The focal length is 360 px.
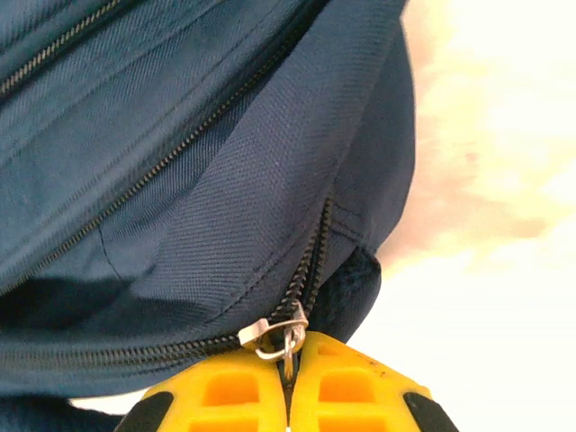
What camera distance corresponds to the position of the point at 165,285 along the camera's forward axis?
0.10 meters

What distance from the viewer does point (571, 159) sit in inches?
5.97

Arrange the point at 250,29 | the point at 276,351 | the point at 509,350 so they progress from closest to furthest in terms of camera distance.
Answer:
the point at 276,351
the point at 250,29
the point at 509,350

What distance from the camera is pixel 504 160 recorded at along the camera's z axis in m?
0.16

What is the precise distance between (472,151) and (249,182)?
0.12m

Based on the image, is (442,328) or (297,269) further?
(442,328)

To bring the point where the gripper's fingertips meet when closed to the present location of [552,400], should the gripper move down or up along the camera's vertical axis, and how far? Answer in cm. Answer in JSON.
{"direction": "down", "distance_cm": 4.1}

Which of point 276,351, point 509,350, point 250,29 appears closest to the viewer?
point 276,351

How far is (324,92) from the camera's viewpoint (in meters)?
0.09

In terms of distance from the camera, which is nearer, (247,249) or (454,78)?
(247,249)

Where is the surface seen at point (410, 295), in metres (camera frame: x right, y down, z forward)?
(0.058, 0.036, 0.166)

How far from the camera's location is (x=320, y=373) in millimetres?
70

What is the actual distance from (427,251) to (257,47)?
116mm

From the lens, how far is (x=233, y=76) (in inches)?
4.33

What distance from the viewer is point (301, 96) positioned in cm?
8.8

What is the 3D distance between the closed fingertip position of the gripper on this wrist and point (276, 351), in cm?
1.7

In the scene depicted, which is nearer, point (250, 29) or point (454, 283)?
point (250, 29)

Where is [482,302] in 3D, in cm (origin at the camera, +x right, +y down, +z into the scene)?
(8.7, 3.7, 15.7)

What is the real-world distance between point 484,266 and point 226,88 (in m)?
0.13

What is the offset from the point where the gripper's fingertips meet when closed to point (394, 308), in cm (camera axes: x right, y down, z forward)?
(5.0, 0.7, 7.4)

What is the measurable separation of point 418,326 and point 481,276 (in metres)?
0.04

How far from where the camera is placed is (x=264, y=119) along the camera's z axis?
0.295ft

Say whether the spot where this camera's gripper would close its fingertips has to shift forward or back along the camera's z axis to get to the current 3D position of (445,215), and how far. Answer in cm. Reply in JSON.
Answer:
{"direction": "forward", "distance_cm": 7.1}

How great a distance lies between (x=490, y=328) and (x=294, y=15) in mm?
149

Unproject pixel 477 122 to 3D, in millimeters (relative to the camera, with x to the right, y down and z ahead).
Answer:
(88, -45, 163)

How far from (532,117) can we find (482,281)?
0.08 m

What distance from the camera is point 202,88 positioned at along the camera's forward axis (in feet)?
0.36
